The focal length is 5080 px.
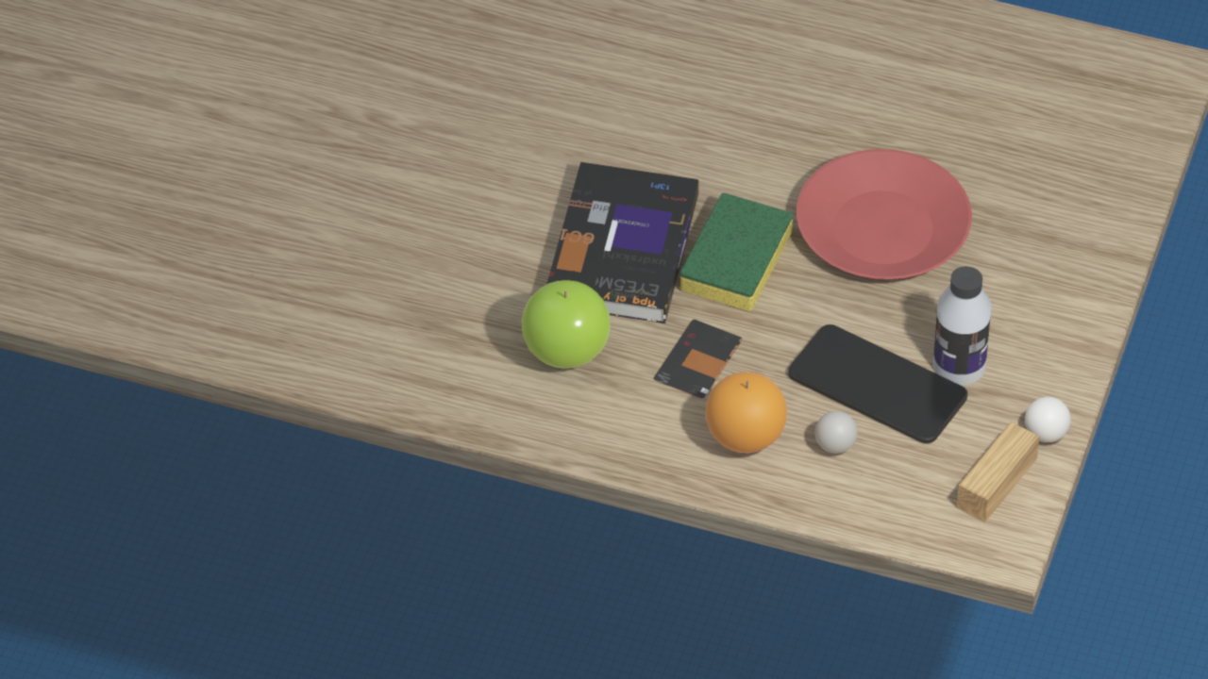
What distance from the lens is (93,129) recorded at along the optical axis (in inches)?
198.18

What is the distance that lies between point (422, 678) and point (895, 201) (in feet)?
2.636

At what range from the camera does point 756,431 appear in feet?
15.477

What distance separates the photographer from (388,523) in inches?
217.36

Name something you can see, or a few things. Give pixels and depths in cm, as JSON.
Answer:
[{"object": "book", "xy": [626, 238], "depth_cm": 491.2}, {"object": "bottle", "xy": [963, 328], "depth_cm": 475.7}]

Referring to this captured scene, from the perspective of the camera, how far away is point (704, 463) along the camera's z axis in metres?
4.755

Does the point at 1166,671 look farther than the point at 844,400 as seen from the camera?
Yes

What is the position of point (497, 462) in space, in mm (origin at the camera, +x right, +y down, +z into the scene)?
(-100, 115, 4766)

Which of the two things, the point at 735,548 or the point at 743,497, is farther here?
the point at 735,548

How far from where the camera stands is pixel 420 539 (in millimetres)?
5506

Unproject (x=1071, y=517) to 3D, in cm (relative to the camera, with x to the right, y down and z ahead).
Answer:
(50.8, 19.3, 552.8)

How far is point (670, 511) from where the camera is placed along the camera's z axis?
4.736 metres

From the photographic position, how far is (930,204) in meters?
4.961

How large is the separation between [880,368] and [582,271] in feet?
0.996

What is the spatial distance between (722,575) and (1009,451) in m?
0.809

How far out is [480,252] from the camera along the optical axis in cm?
492.8

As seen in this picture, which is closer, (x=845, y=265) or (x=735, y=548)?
(x=845, y=265)

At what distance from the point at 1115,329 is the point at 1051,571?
0.667 meters
